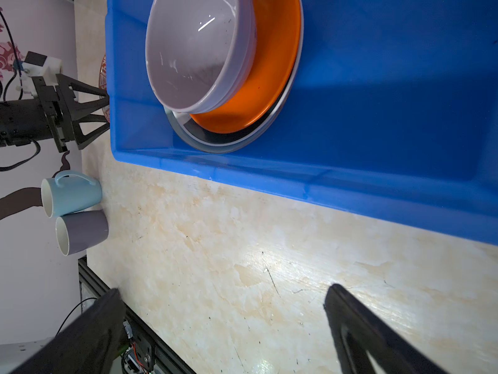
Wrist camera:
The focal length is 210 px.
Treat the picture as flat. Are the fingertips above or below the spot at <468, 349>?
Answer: Above
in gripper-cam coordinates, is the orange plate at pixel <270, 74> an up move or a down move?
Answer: Up
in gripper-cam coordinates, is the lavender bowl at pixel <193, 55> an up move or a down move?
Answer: Up
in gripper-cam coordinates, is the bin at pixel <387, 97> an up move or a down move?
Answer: Up
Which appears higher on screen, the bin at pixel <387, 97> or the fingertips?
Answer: The bin at pixel <387, 97>
